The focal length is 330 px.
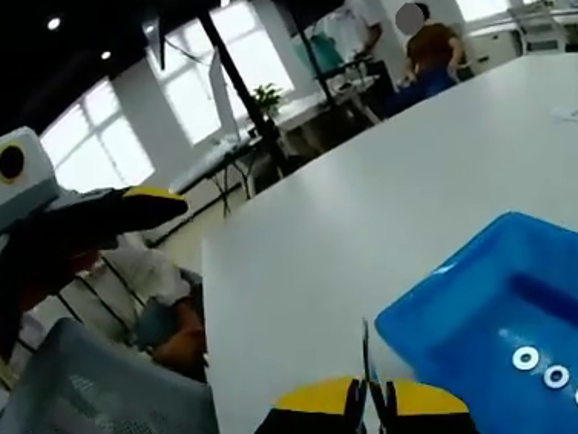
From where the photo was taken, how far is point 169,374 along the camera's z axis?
264 millimetres

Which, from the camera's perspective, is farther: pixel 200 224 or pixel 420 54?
pixel 200 224

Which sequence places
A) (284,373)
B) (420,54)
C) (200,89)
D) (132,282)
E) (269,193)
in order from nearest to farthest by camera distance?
(284,373) → (269,193) → (132,282) → (420,54) → (200,89)

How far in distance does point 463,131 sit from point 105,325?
96.5 centimetres

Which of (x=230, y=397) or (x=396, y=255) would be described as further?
(x=396, y=255)

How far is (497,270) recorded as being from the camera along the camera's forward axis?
184mm

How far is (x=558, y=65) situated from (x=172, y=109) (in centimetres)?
420.7

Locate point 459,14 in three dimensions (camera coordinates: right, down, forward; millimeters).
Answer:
(1996, -2657, 3140)

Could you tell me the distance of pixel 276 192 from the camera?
2.271 feet

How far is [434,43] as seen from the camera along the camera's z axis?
184.0 centimetres

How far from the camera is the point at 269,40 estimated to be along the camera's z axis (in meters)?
3.947

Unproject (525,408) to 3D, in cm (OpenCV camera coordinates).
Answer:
(11.7, 10.4, 11.5)

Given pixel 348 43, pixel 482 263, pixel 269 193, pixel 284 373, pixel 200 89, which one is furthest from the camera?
pixel 200 89

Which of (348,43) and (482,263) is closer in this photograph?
(482,263)

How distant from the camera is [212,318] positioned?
383 mm

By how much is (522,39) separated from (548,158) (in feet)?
9.007

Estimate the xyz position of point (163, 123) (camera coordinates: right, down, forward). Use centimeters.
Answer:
(-172.7, -120.9, 398.6)

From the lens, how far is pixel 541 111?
0.391 m

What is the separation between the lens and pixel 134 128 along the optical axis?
154.12 inches

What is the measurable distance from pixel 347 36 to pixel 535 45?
1611mm

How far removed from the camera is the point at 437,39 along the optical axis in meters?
1.820

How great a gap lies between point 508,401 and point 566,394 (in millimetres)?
34

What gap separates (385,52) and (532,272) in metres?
4.623
